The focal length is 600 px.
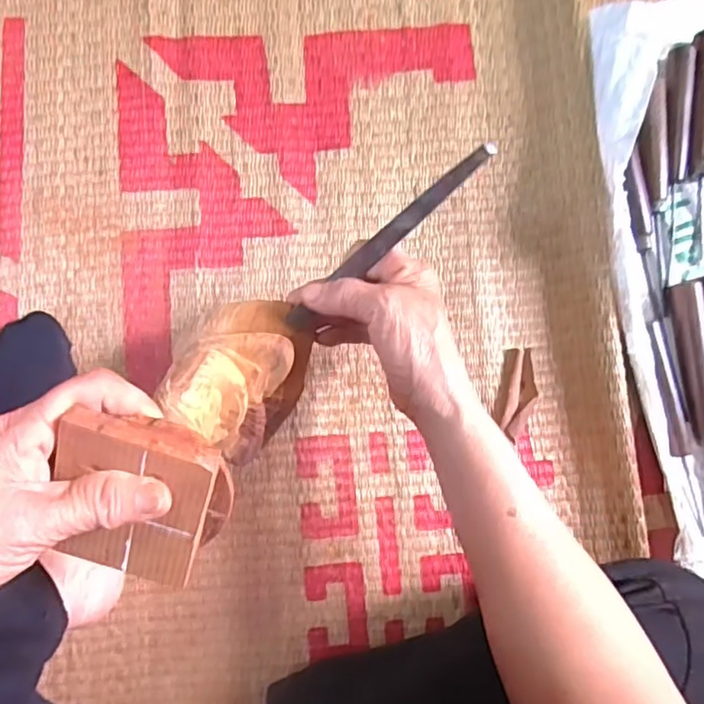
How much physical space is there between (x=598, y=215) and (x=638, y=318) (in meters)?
0.081

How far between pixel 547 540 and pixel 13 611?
0.279 m

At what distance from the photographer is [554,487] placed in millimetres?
456

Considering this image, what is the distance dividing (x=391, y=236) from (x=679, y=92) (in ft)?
0.918

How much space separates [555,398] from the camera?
18.12 inches

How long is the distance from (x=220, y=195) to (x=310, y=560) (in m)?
0.289

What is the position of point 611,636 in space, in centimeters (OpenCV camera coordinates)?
(13.0, 14.2, 29.9)

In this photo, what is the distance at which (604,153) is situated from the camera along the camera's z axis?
0.435 m

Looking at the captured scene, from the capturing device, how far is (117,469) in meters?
0.260

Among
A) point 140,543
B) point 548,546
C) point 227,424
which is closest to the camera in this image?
point 140,543

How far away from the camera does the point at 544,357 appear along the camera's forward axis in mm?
463

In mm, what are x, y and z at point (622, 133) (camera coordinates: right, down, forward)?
(193, -156, 425)

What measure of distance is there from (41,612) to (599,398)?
0.384 m

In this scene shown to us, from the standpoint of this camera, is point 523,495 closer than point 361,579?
Yes

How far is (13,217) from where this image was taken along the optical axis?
18.37 inches

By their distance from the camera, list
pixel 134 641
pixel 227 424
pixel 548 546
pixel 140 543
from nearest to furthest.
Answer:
pixel 140 543
pixel 548 546
pixel 227 424
pixel 134 641

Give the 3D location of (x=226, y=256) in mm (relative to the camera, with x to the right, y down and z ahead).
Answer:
(-98, -75, 466)

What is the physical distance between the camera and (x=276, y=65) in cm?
48.1

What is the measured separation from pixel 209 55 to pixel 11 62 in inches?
6.17

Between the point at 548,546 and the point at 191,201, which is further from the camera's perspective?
the point at 191,201

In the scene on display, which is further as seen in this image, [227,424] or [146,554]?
[227,424]

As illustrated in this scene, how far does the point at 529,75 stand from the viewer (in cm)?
47.5

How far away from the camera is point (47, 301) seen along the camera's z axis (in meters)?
0.460
